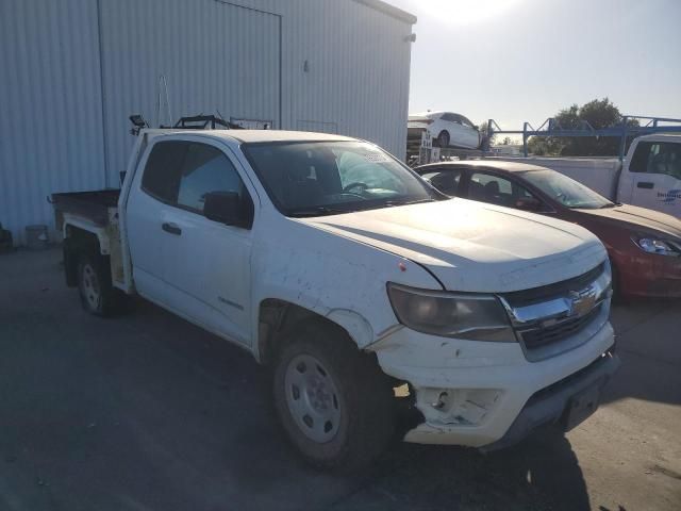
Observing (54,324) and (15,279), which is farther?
(15,279)

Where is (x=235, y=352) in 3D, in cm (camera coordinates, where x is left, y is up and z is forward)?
(92, -85, 482)

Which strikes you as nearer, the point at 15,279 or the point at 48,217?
the point at 15,279

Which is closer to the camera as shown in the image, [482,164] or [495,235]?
[495,235]

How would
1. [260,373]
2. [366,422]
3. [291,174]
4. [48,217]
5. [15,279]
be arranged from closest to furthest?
[366,422] → [291,174] → [260,373] → [15,279] → [48,217]

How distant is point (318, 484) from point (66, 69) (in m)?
9.37

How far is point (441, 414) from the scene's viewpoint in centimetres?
258

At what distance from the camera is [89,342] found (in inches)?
197

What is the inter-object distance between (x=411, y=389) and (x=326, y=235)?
3.00ft

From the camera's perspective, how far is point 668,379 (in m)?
4.42

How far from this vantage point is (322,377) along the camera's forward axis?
2928 mm

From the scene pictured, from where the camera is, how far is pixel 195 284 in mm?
3916

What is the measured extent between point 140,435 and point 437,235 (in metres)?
2.21

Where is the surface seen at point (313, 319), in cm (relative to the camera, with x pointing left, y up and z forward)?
(15, -35, 297)

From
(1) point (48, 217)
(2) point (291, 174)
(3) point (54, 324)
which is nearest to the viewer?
(2) point (291, 174)

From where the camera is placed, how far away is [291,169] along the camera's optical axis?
12.3 feet

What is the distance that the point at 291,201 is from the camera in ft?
11.3

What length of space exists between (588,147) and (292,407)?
102 feet

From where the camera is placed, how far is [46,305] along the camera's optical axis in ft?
20.1

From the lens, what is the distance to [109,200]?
6.07 metres

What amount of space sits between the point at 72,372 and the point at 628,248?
5744 millimetres

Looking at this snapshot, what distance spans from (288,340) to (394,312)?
767mm

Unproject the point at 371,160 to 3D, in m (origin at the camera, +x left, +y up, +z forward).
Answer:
(-0.25, 0.75, 4.34)
